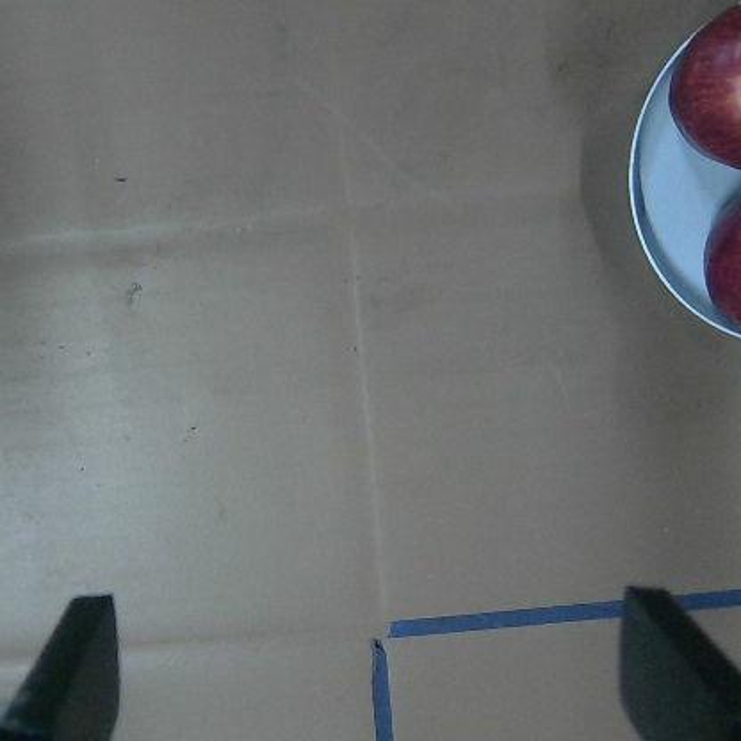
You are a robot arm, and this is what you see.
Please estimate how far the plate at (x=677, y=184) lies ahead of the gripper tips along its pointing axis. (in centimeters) roughly 29 centimeters
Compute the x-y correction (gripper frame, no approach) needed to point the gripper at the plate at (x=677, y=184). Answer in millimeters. right by 183 millimeters, up by 98 millimeters
